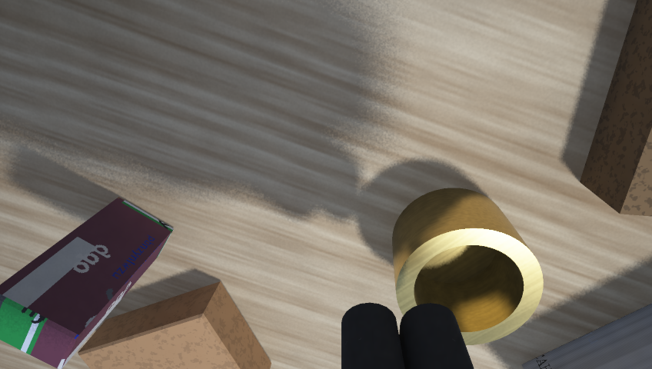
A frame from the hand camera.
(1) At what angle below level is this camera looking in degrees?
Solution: Around 66°
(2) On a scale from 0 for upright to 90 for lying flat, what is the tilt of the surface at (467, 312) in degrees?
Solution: Around 1°
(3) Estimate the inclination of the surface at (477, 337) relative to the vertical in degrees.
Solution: Around 90°
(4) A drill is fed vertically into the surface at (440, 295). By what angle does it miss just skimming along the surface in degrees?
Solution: Around 1°
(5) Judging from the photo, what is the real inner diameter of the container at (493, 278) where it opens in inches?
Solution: Around 1.1 inches
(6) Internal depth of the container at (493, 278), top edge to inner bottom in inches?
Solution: Around 0.9 inches
